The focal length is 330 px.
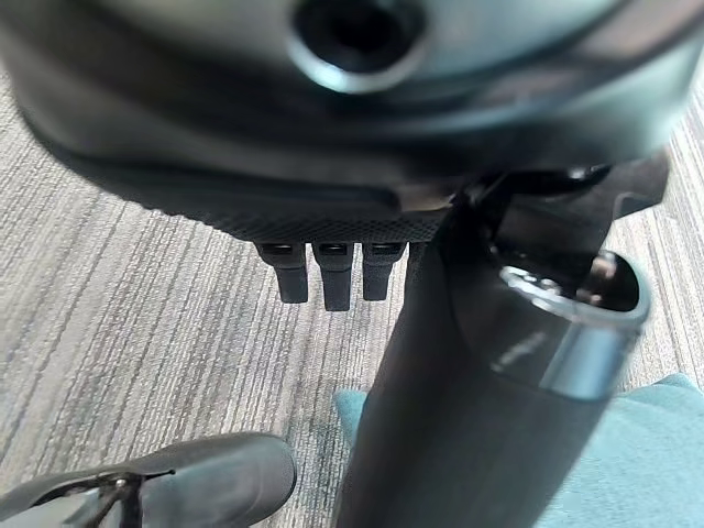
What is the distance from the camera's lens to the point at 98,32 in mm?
41

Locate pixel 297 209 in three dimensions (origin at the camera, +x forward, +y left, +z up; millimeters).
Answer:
(68, 14, 14)

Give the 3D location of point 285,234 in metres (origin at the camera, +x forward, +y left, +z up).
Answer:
(0.089, 0.022, 0.011)

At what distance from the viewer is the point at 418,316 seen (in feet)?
0.24

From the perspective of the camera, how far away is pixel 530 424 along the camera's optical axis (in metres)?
0.06

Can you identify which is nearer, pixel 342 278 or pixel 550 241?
pixel 550 241

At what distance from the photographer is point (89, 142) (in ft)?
0.17

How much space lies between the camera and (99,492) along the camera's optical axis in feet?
0.37

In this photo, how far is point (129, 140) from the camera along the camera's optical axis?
5.2 cm

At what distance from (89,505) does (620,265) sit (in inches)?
6.51

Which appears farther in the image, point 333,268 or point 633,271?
point 333,268

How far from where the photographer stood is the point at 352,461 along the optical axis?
9.6cm

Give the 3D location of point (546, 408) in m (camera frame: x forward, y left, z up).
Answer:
(0.060, -0.032, -0.024)

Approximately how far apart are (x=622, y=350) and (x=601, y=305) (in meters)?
0.01

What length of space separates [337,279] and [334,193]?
3.76 inches

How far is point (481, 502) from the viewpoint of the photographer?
71mm

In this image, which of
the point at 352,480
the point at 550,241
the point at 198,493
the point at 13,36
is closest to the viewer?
the point at 13,36

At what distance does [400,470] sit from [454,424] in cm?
2.1

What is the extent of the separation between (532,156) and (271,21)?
1.64 inches

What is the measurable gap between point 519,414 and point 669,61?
0.06 metres

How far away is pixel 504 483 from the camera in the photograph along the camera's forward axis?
6.8 cm

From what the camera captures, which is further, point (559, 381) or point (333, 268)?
point (333, 268)

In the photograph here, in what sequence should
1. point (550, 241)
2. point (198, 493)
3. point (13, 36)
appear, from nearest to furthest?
point (13, 36) < point (550, 241) < point (198, 493)
